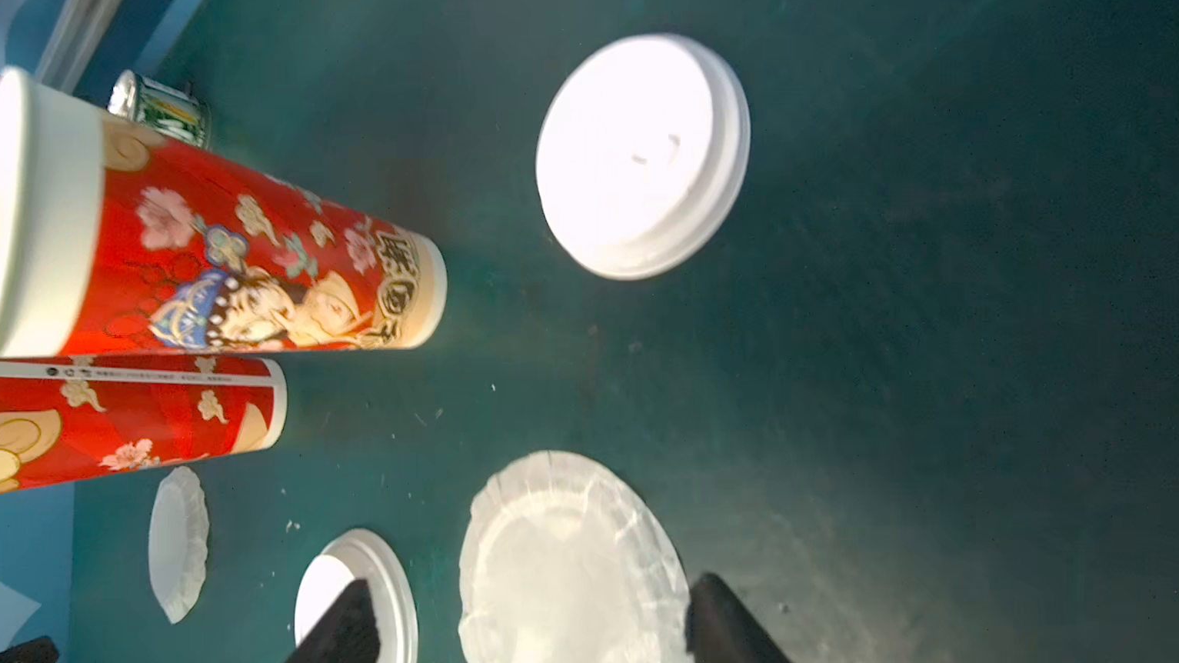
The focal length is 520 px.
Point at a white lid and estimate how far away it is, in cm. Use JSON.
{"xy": [646, 129], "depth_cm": 20.1}
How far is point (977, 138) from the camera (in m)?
0.153
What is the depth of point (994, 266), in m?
0.148
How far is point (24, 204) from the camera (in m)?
0.140
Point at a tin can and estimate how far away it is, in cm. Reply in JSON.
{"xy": [148, 104], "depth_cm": 46.7}
